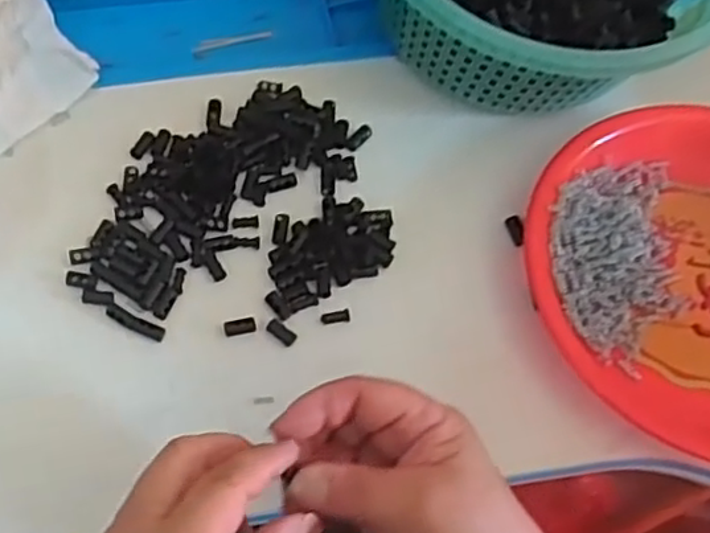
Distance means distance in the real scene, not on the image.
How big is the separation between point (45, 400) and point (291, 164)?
0.711ft

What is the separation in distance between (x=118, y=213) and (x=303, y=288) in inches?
4.88

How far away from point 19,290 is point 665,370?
1.266 ft

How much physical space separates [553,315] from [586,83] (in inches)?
6.01

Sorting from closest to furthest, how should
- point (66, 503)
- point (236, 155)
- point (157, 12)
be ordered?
point (66, 503), point (236, 155), point (157, 12)

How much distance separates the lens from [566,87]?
0.536 meters

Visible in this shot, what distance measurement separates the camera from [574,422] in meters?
0.484

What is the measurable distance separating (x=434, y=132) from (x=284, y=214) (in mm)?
121

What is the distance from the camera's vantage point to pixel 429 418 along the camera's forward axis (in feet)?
1.113

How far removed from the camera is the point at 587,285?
0.510 m

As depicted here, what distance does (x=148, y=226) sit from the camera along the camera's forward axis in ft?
1.564

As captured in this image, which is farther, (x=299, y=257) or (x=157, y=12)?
(x=157, y=12)

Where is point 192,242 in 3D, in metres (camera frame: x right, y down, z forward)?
(-0.102, -0.014, 0.477)

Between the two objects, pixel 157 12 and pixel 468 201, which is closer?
pixel 468 201

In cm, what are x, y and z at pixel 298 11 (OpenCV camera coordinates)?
(-4.8, -18.8, 61.4)

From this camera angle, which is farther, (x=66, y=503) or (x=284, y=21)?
(x=284, y=21)

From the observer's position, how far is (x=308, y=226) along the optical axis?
49.3 centimetres

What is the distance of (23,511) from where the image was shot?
0.388 m

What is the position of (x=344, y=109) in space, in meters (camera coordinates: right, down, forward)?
(-0.012, -0.103, 0.548)

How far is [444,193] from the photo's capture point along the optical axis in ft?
1.748

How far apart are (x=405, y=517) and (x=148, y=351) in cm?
19.6

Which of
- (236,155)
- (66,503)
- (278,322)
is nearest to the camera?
(66,503)

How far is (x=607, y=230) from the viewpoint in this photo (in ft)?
1.754
